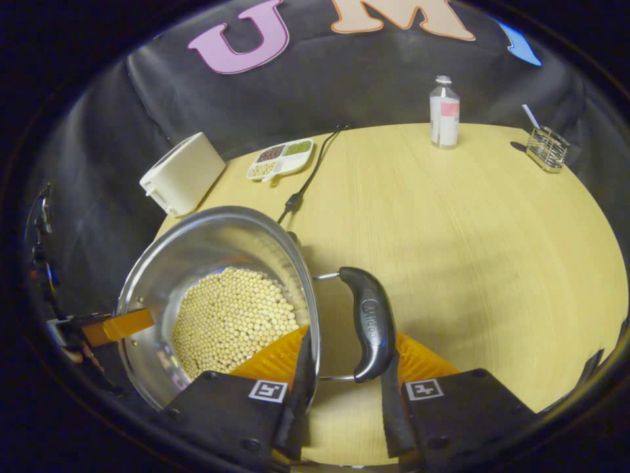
What is the depth value of the spot at pixel (313, 145)? Use a full sentence.
From the viewpoint of this photo, the spot at pixel (313, 145) is 17.8 inches away.
Quick one: depth of the spot at pixel (216, 275)? Use a full sentence.
The spot at pixel (216, 275) lies at roughly 9.7 inches from the camera.
How much farther away does the spot at pixel (346, 211) sit than the spot at pixel (390, 259)? Use a full sentence.
Behind the spot at pixel (390, 259), at a greater camera distance, sits the spot at pixel (346, 211), by 2.6 inches.
Estimate the camera's range to the spot at pixel (367, 328). Use a full sentence.
The z-distance from the camera to the spot at pixel (367, 328) is 4.0 inches.
Which one is more in the foreground, the spot at pixel (482, 210) or the spot at pixel (388, 364)? Use a full sentence.
Between the spot at pixel (482, 210) and the spot at pixel (388, 364), the one closer to the camera is the spot at pixel (388, 364).
